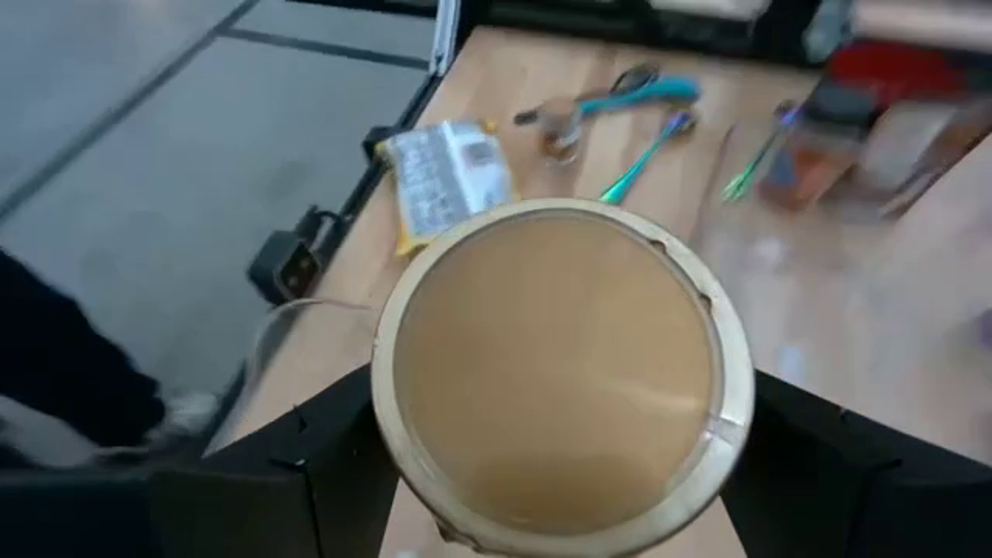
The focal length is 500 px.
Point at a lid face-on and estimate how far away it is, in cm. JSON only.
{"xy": [555, 351], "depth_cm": 8.1}
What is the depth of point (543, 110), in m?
0.457
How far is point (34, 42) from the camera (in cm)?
222.9
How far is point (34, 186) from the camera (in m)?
1.713
